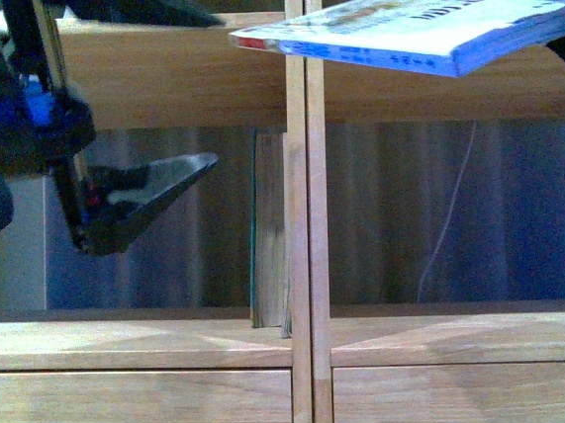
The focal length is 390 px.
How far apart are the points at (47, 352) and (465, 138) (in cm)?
71.6
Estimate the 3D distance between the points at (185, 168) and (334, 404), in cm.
27.5
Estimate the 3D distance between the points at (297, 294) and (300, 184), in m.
0.111
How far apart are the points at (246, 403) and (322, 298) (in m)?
0.128
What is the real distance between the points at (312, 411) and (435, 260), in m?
0.412
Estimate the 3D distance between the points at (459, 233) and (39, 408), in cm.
74.1
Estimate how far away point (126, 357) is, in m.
0.385
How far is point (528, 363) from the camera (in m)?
0.399
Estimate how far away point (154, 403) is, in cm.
39.3
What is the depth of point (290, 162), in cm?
40.5
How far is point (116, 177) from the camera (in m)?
0.236
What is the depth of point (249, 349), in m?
0.384
